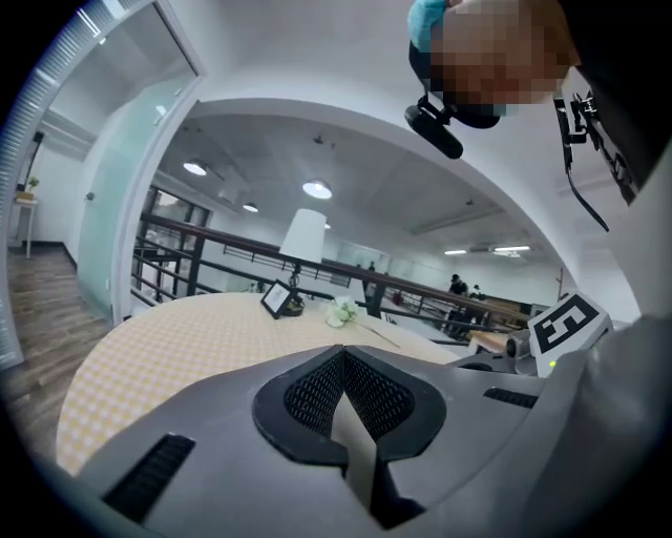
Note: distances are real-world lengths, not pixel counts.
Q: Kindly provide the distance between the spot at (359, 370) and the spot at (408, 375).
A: around 1.3 inches
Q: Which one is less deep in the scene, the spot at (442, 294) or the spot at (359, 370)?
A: the spot at (359, 370)
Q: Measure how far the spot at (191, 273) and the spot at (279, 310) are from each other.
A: around 37.2 inches
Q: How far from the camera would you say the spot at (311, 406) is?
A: around 2.8 inches
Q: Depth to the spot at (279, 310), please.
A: around 18.6 inches
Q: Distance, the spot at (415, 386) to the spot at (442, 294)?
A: around 51.9 inches
